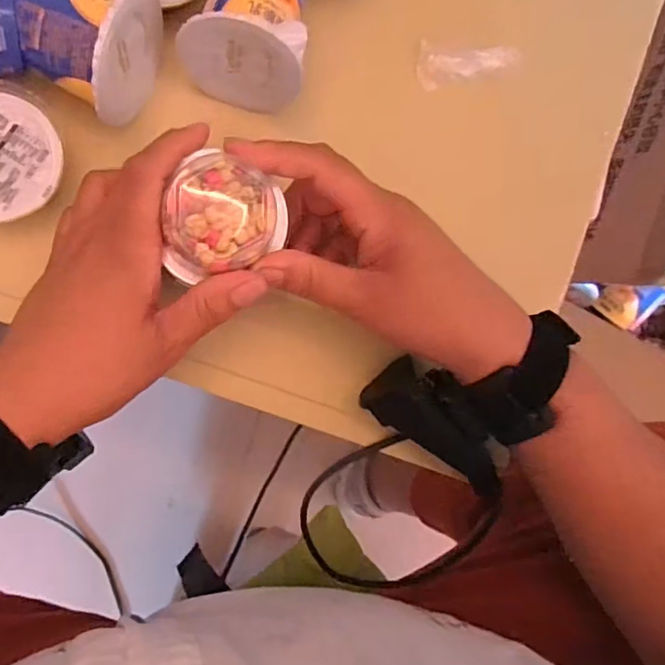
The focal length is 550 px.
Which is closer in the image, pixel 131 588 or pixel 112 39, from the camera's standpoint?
pixel 112 39

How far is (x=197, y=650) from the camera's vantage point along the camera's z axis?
0.730 feet

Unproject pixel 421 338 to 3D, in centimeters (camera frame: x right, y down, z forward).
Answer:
(3.9, 0.2, 27.8)

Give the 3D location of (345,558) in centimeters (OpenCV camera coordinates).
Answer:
(0.5, 19.5, 48.5)

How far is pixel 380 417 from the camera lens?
31.8 cm

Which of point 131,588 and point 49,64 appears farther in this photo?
point 131,588

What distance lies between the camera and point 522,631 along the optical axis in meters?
0.37

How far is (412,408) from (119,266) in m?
0.17

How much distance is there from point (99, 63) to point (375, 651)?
291 mm

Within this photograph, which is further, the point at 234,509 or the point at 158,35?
the point at 234,509

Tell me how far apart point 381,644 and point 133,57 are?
1.010 feet

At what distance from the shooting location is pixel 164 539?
27.15 inches

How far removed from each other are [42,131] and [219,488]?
21.77 inches

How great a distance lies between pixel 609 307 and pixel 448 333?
1.550 ft

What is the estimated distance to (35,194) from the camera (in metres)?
0.27

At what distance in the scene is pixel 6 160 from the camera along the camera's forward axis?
26.7 cm

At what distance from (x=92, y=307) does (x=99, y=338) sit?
1.5 cm

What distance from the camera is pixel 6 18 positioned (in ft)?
0.80

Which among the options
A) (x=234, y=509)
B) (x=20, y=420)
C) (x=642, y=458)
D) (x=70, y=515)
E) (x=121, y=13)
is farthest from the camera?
(x=234, y=509)

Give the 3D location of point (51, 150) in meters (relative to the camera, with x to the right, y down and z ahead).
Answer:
(-0.152, -0.098, 0.272)

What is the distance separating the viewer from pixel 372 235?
265 mm

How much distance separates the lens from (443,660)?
0.24m

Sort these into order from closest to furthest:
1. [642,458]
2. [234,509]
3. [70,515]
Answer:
[642,458] → [70,515] → [234,509]
